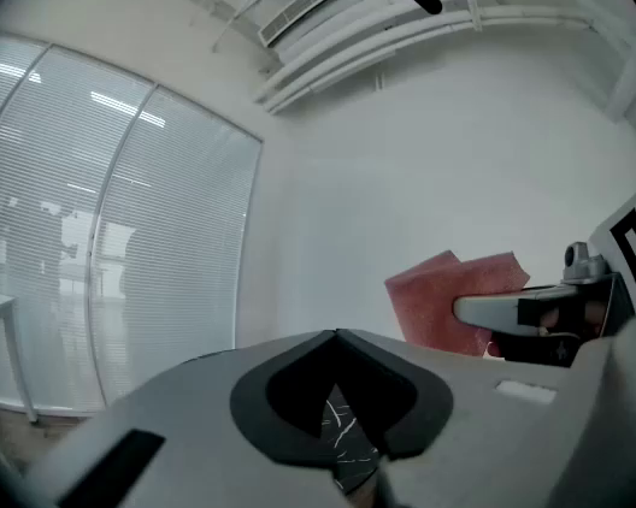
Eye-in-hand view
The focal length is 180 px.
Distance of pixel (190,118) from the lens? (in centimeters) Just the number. 108.5
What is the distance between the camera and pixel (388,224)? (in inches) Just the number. 39.4
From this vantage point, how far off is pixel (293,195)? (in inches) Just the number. 65.2
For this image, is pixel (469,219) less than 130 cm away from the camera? yes
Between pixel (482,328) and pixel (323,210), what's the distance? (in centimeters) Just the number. 132.7
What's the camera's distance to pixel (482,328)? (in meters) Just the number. 0.112
